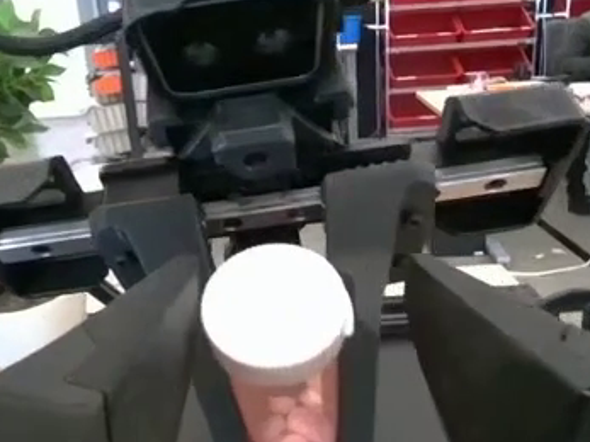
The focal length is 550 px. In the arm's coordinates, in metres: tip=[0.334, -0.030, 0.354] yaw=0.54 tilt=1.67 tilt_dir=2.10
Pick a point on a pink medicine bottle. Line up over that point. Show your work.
Pink medicine bottle: at (276, 311)
Where the gripper would land: (299, 274)
Offset right in the picture ≈ -0.005 m
Offset up in the picture ≈ -0.012 m
Picture right, in the arm's axes = (cos(yaw), sin(yaw)) = (cos(0.54), sin(0.54)) = (0.858, 0.514)
Picture up, in the arm's axes = (-sin(yaw), cos(yaw)) = (-0.514, 0.858)
Move = offset right × picture right + offset up × picture up = -0.005 × (0.858, 0.514) + (-0.012) × (-0.514, 0.858) = (0.002, -0.013) m
New position = tip + move = (0.334, -0.030) + (0.002, -0.013) = (0.336, -0.043) m
Length of the move = √(0.002² + (-0.013)²) = 0.013 m
Lined up before moving (within 0.02 m)? 0.013 < 0.02, so yes
